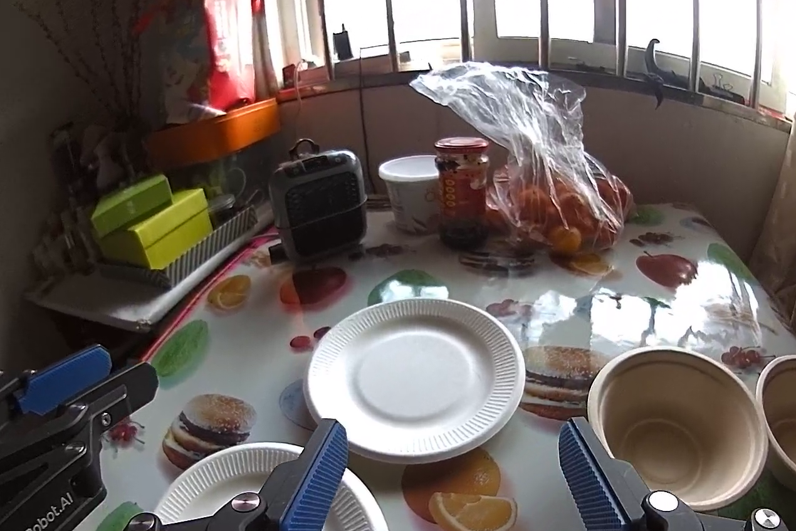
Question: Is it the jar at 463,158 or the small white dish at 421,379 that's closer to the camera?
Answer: the small white dish

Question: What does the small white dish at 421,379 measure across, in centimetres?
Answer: approximately 17.1 centimetres

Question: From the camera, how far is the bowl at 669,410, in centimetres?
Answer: approximately 25.2 centimetres

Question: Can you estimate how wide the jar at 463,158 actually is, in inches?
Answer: approximately 2.2 inches

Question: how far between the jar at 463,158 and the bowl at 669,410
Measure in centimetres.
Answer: approximately 33.6 centimetres

